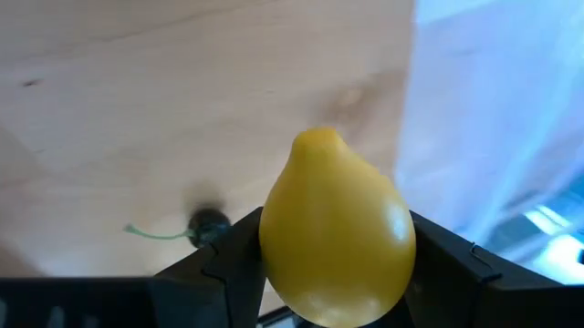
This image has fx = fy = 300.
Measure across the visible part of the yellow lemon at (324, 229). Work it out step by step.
Physical span ≈ 4.5 cm
Edge pixels: (274, 185), (400, 297)
Apparent span = sqrt((400 - 274)^2 + (297 - 185)^2) = 169 px
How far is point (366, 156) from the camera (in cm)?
21.3
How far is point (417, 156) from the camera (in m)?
0.238
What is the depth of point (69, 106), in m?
0.119
